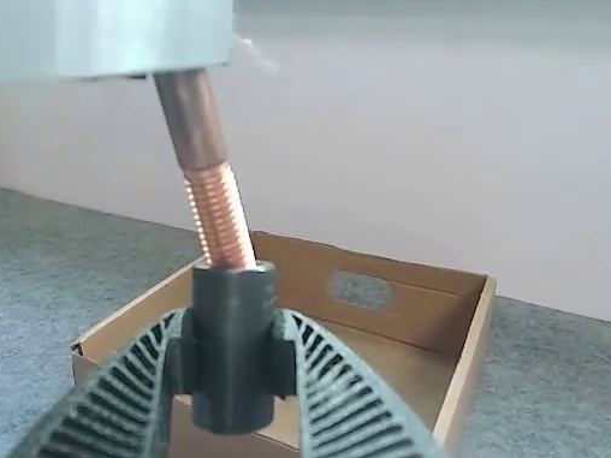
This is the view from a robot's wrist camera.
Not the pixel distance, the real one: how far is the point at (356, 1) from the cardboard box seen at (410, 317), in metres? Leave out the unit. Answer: 0.245
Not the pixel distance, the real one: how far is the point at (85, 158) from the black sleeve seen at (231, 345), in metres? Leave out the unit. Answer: 0.556
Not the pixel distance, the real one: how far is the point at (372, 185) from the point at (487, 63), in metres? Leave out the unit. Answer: 0.132
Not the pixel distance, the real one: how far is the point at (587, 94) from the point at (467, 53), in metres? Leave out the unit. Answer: 0.086
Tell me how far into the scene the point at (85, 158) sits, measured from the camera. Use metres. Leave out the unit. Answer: 0.612
